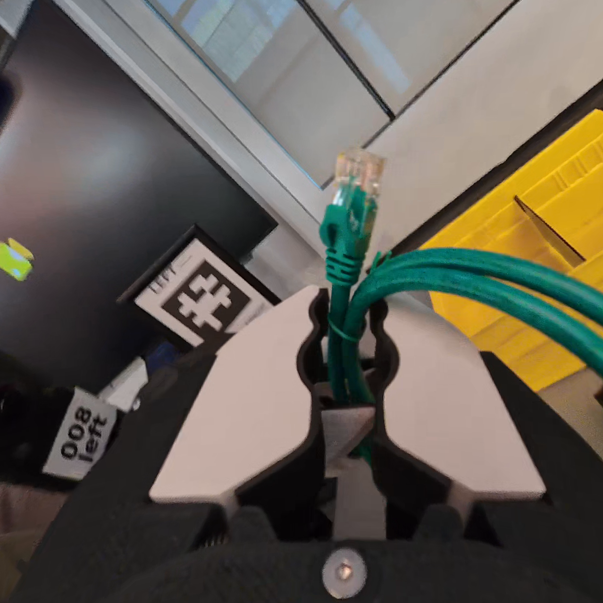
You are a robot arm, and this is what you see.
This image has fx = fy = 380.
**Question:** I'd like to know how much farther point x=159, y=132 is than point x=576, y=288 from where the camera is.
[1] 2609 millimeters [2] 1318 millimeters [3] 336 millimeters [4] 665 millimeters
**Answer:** 2

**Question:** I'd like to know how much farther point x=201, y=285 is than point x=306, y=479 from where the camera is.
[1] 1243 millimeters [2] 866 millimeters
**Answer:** 2

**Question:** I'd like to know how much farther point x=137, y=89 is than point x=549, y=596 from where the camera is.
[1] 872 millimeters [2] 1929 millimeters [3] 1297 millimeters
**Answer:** 3

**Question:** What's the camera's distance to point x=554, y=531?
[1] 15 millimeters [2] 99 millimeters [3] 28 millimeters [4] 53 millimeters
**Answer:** 4

